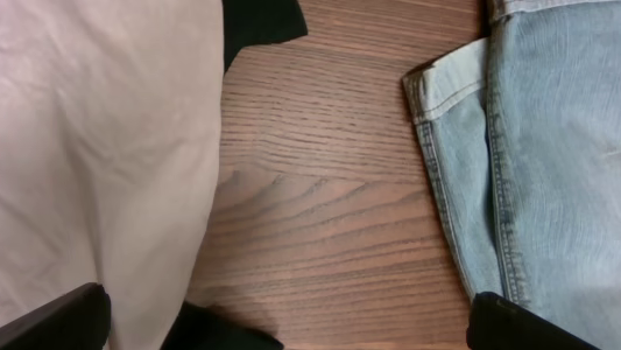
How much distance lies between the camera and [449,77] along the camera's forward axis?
289mm

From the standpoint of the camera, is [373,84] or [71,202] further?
[373,84]

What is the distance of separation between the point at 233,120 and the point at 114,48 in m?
0.08

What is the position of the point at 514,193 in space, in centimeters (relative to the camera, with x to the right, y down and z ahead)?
(16.2, 1.4, 30.9)

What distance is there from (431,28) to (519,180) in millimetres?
138

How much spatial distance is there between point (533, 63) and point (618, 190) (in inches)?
5.32

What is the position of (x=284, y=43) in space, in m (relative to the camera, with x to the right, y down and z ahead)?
(-0.018, -0.091, 0.260)

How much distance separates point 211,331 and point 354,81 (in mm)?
198

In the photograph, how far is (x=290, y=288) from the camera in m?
0.27

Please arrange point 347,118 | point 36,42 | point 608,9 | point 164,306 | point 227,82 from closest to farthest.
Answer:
point 36,42, point 164,306, point 227,82, point 347,118, point 608,9

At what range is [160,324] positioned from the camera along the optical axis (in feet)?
0.73

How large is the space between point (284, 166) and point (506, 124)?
0.589 feet

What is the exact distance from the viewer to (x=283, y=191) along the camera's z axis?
265 millimetres

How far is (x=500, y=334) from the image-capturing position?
8.5 centimetres

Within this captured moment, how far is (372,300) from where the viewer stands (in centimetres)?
28.5

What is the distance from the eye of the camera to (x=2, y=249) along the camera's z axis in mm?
181

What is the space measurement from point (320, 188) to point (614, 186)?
0.26 meters

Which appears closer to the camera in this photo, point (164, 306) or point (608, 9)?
point (164, 306)

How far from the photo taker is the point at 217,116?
0.754 ft

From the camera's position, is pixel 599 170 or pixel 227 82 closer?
pixel 227 82

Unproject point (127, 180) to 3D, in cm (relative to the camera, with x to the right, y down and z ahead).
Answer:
(-10.3, 0.3, 20.8)

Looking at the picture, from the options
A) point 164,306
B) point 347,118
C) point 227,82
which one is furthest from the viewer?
point 347,118

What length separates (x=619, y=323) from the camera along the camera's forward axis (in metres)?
0.34
